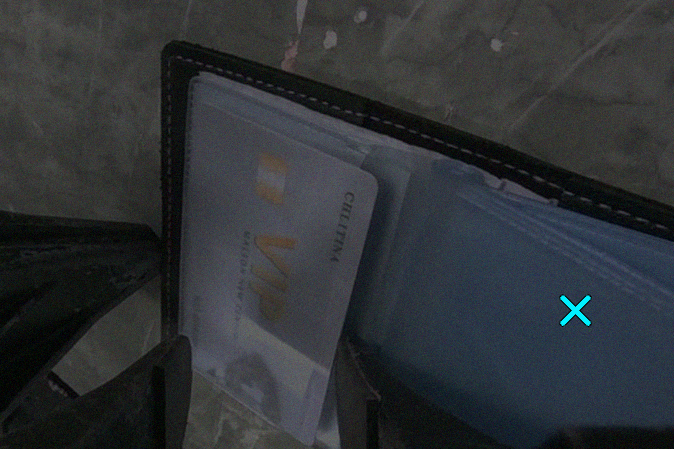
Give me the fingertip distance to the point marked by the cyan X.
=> 74 mm
